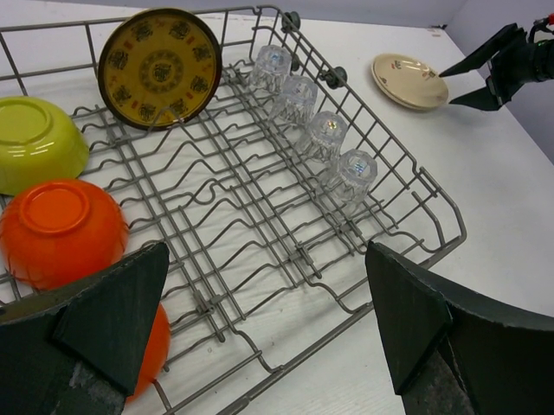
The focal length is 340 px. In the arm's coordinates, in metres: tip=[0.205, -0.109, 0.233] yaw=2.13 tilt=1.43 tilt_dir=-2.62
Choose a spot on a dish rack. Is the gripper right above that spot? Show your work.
Dish rack: at (266, 284)
Spot straight below the gripper: (210, 355)
Offset right in the image ≈ 0.053 m
Offset up in the image ≈ 0.075 m
Image right, in the arm's axes = (cos(yaw), sin(yaw)) = (cos(2.13), sin(2.13)) = (-0.531, 0.848)
Image up, in the arm's axes = (-sin(yaw), cos(yaw)) = (-0.848, -0.531)
Move = offset right × image right + offset up × image up = 0.053 × (-0.531, 0.848) + 0.075 × (-0.848, -0.531) = (-0.092, 0.005) m
Goal = tip + move = (0.205, -0.109) + (-0.092, 0.005) = (0.113, -0.104) m
Distance to move = √((-0.092)² + 0.005²) = 0.092 m
Lined up (within 0.02 m)? 0.092 ≥ 0.02, so no
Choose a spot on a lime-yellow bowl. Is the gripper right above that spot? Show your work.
Lime-yellow bowl: at (43, 147)
Spot straight below the gripper: (210, 355)
Offset right in the image ≈ -0.186 m
Offset up in the image ≈ 0.170 m
Image right, in the arm's axes = (cos(yaw), sin(yaw)) = (cos(2.13), sin(2.13)) = (-0.531, 0.848)
Image up, in the arm's axes = (-sin(yaw), cos(yaw)) = (-0.848, -0.531)
Move = offset right × image right + offset up × image up = -0.186 × (-0.531, 0.848) + 0.170 × (-0.848, -0.531) = (-0.045, -0.248) m
Goal = tip + move = (0.205, -0.109) + (-0.045, -0.248) = (0.160, -0.357) m
Distance to move = √((-0.045)² + (-0.248)²) = 0.252 m
Lined up (within 0.02 m)? 0.252 ≥ 0.02, so no
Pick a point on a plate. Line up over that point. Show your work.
Plate: at (160, 60)
Spot straight below the gripper: (210, 355)
Offset right in the image ≈ -0.100 m
Offset up in the image ≈ 0.298 m
Image right, in the arm's axes = (cos(yaw), sin(yaw)) = (cos(2.13), sin(2.13)) = (-0.531, 0.848)
Image up, in the arm's axes = (-sin(yaw), cos(yaw)) = (-0.848, -0.531)
Move = offset right × image right + offset up × image up = -0.100 × (-0.531, 0.848) + 0.298 × (-0.848, -0.531) = (-0.200, -0.243) m
Goal = tip + move = (0.205, -0.109) + (-0.200, -0.243) = (0.005, -0.352) m
Distance to move = √((-0.200)² + (-0.243)²) = 0.315 m
Lined up to begin with (within 0.02 m)? 0.315 ≥ 0.02, so no
